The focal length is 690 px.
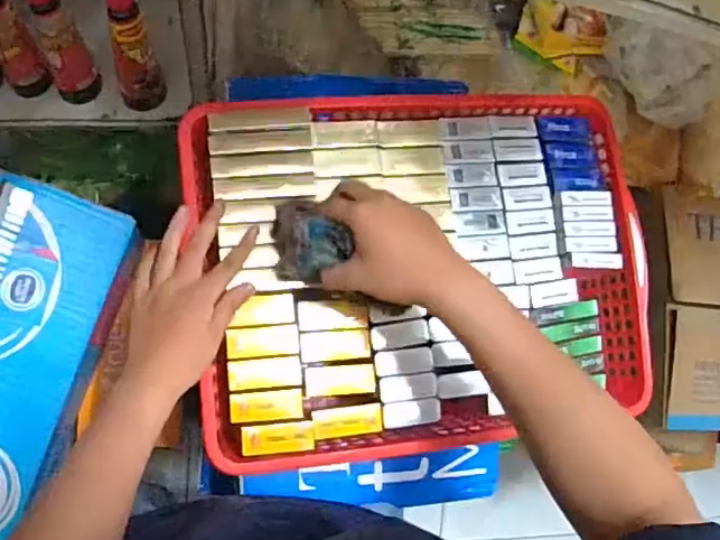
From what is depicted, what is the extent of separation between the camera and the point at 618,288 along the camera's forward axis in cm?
62.4

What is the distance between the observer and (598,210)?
593 millimetres

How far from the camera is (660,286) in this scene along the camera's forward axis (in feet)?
2.831

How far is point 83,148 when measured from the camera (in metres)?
0.793

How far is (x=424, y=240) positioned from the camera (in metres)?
0.464

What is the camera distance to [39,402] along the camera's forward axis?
623mm

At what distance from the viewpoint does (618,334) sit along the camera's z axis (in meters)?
0.626

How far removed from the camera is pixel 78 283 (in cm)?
64.5
